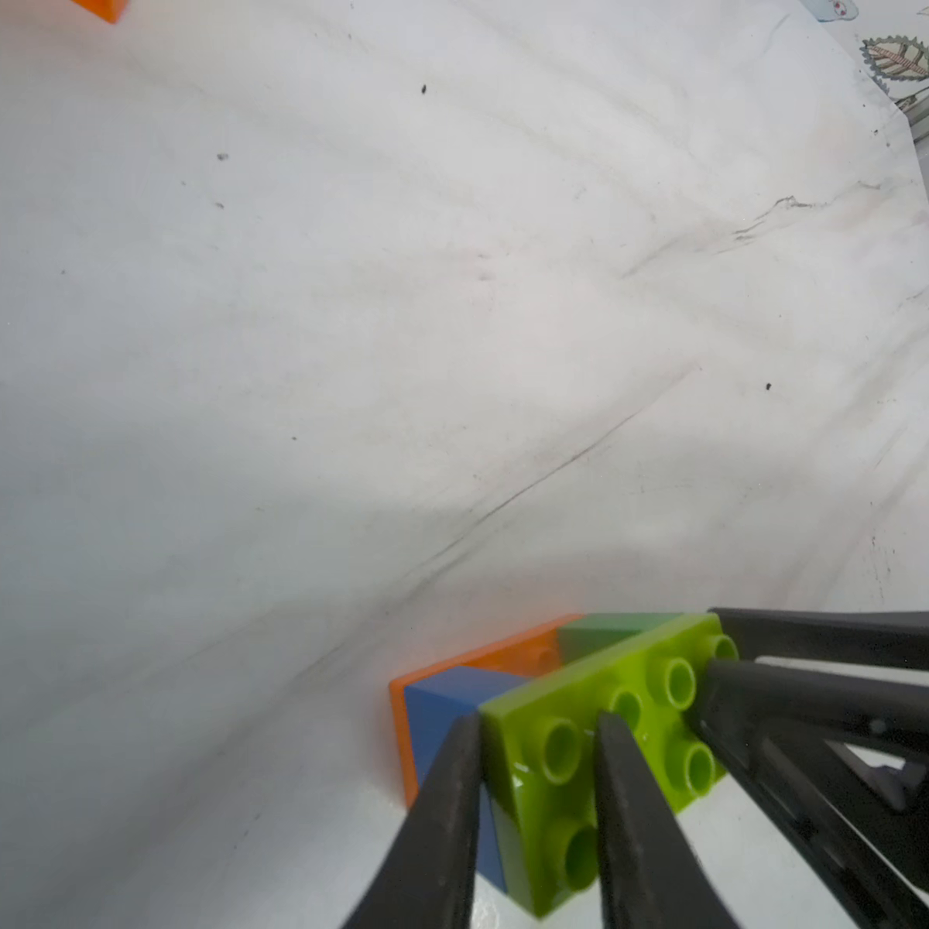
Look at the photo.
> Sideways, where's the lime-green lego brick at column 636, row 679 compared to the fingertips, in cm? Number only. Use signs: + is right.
1.9
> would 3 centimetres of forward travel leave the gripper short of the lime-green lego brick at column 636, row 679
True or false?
false
